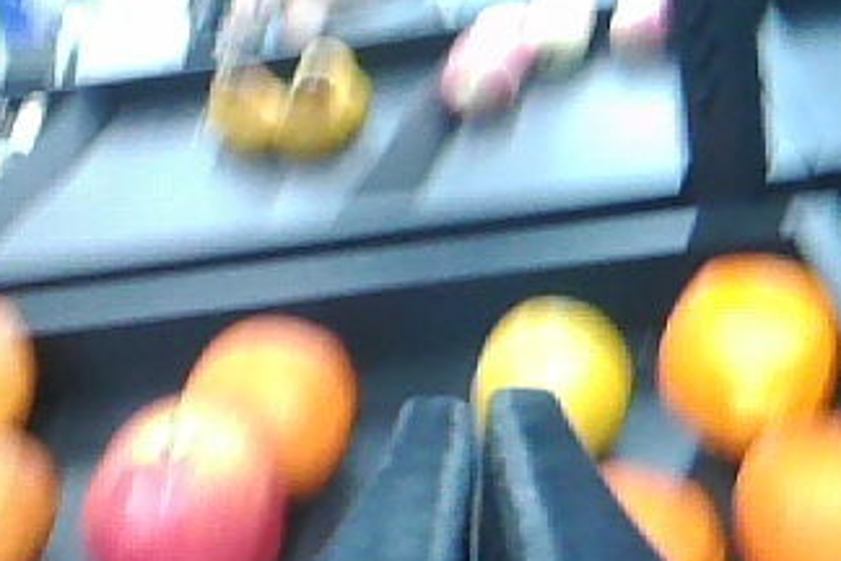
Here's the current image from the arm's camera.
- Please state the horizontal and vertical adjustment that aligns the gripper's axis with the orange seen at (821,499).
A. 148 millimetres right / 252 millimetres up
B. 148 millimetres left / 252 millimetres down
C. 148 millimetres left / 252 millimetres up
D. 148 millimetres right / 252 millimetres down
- D
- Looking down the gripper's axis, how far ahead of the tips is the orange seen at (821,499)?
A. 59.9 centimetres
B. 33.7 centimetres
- B
